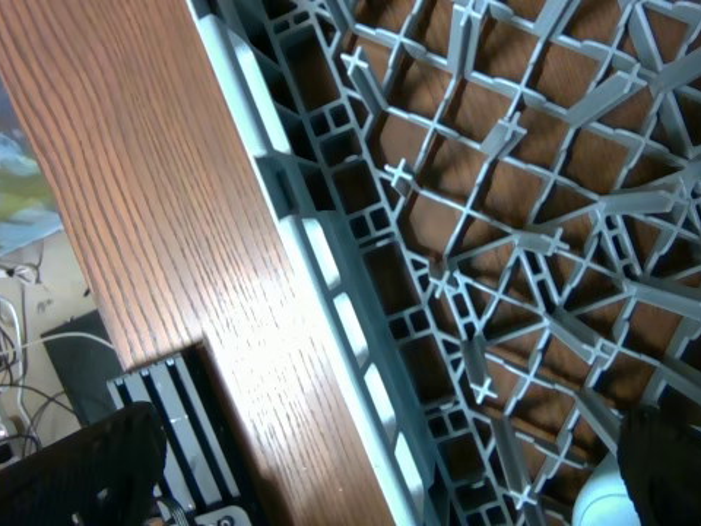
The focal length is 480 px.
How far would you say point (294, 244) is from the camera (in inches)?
8.53

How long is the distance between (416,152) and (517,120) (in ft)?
0.208

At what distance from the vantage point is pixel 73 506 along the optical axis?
76mm

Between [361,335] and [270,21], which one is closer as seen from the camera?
[361,335]

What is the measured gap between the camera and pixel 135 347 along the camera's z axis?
35.1 centimetres

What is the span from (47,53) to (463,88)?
0.954 feet

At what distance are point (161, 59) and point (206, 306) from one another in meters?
0.171

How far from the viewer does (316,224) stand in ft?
0.801

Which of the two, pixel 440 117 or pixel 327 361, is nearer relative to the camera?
pixel 440 117

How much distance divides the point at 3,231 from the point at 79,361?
40.7 cm

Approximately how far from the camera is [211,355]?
341mm

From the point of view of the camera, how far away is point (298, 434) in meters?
0.335

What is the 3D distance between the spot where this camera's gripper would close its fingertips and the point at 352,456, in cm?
25.6

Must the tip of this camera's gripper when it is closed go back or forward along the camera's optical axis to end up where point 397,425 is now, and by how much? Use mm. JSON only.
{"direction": "forward", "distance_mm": 157}

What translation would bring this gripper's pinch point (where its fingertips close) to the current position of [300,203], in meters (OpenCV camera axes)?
(-0.030, -0.063, 0.140)

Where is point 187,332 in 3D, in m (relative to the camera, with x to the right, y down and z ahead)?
(-0.114, 0.049, 0.343)

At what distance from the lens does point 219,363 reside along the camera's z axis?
0.340 m

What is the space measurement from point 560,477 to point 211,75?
1.145 feet

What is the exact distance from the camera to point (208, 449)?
1.086 feet

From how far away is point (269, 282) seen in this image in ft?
1.080

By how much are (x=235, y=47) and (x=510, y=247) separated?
0.188m

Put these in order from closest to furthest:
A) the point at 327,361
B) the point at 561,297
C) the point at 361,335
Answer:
the point at 361,335, the point at 561,297, the point at 327,361

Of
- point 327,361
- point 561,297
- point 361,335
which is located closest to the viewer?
point 361,335

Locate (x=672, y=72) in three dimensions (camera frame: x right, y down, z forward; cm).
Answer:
(18.1, -10.7, 25.1)

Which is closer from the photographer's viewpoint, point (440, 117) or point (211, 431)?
point (440, 117)

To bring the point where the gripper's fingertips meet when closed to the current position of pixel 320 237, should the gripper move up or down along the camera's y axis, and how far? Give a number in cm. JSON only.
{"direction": "up", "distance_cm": 4.7}

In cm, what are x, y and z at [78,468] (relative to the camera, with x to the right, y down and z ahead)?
(-4.2, 3.2, 7.6)
